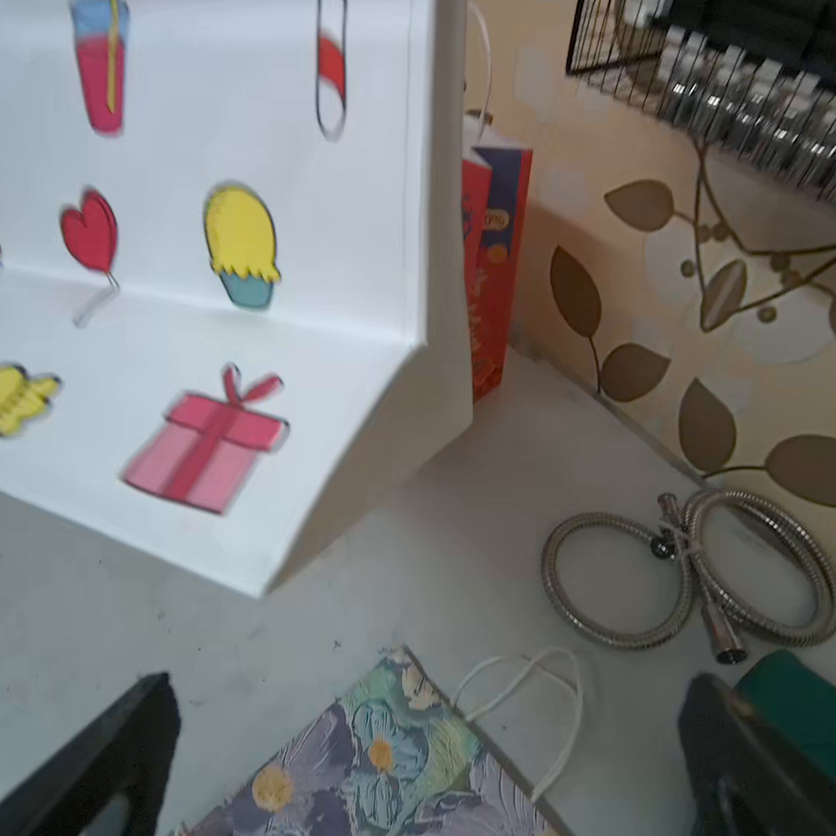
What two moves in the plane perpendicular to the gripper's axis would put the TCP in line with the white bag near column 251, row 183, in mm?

left by 54 mm and up by 80 mm

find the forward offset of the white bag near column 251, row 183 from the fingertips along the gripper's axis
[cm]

10.1 cm

